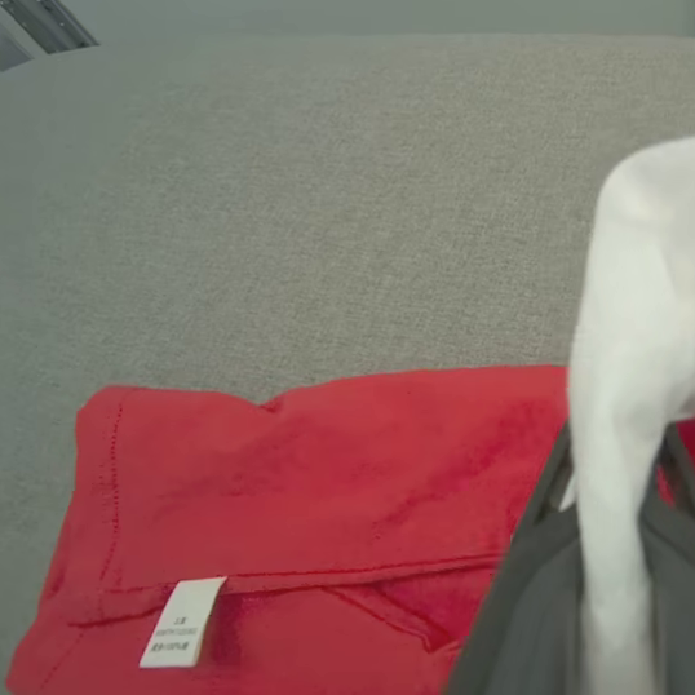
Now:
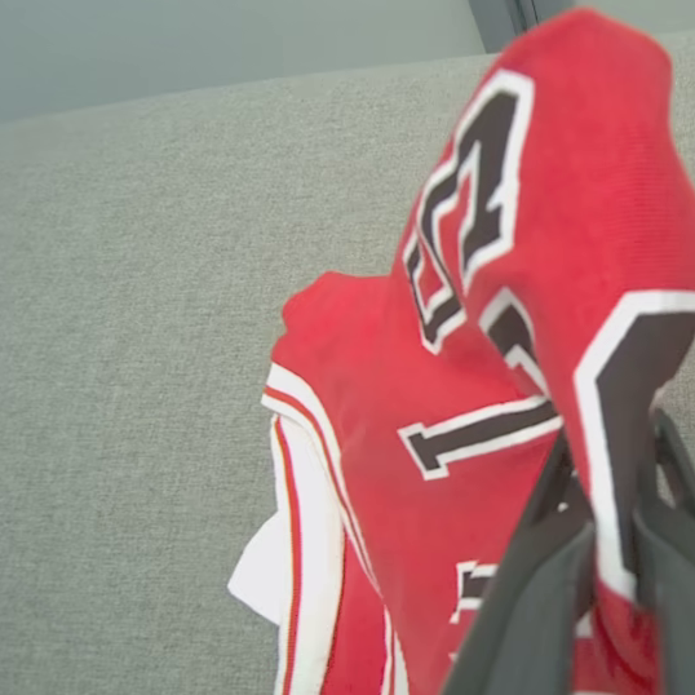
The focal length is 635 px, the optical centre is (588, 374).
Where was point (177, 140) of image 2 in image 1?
[453, 70]
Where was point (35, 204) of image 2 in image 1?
[318, 106]
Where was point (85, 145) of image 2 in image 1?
[365, 63]
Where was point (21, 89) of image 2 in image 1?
[259, 22]
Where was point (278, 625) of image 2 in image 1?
hidden
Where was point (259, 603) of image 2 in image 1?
hidden
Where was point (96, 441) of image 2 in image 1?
[363, 319]
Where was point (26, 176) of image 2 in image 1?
[309, 81]
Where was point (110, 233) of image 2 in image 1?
[389, 141]
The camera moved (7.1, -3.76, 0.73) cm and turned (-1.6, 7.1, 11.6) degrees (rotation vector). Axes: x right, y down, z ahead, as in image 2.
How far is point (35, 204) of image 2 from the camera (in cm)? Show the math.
In image 1: (318, 106)
Lens distortion: too large to triangulate
Depth by eye ≈ 35.2 cm
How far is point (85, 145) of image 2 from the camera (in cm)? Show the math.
In image 1: (365, 63)
Lens distortion: too large to triangulate
Depth by eye ≈ 38.0 cm
